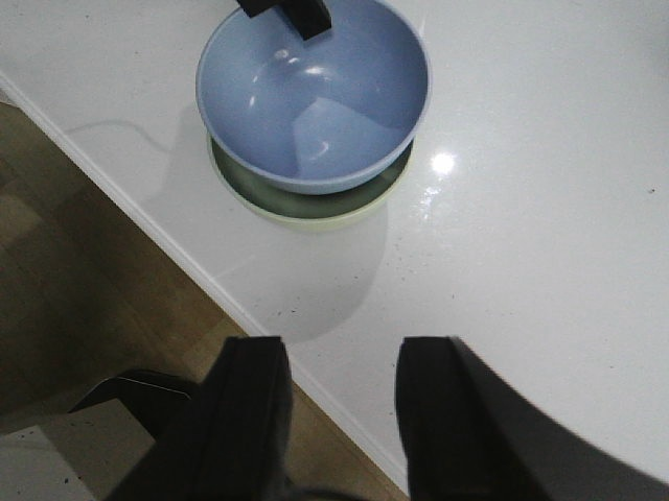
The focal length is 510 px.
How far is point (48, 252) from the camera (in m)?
1.21
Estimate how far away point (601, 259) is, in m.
0.36
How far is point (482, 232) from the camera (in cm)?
36.8
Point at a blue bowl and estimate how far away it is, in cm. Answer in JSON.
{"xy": [317, 114], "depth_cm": 37.4}
